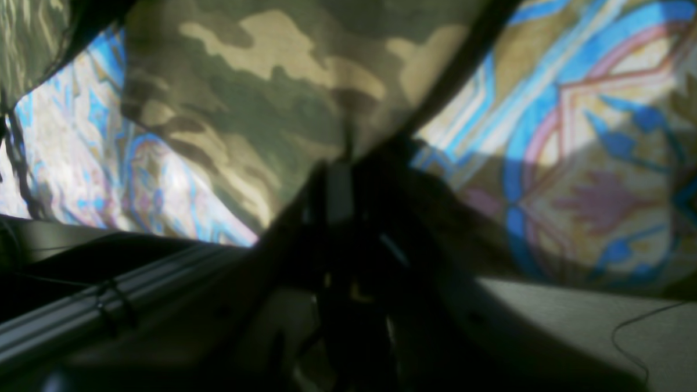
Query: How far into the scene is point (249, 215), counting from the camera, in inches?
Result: Estimated at 6 inches.
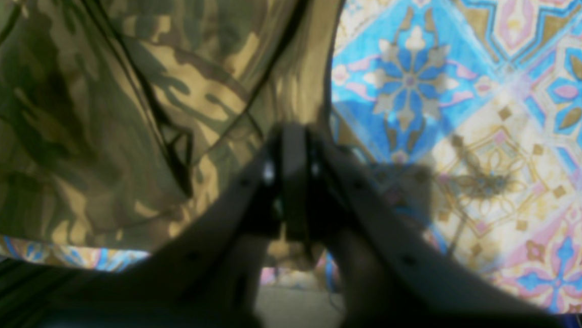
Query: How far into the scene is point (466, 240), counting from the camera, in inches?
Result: Estimated at 8 inches.
